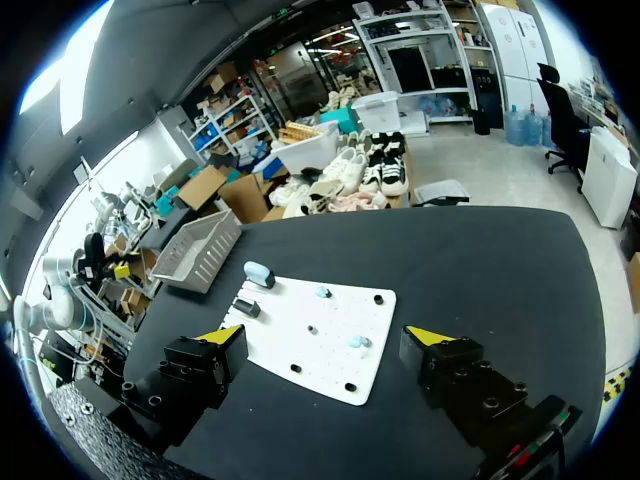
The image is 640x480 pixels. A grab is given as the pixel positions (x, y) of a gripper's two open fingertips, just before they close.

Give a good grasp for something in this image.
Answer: [[346, 398], [358, 376]]

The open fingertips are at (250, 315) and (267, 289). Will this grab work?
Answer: No

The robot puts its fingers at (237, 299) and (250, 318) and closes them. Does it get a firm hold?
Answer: No

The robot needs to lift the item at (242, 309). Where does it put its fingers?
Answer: [[235, 310], [267, 308]]

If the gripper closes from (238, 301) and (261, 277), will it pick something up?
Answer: No

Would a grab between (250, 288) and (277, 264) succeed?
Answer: Yes

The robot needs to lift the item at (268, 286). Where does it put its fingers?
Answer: [[249, 290], [274, 263]]

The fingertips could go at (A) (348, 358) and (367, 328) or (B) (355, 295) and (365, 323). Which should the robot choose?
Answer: A

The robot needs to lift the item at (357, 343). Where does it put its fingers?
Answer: [[356, 332], [366, 355]]

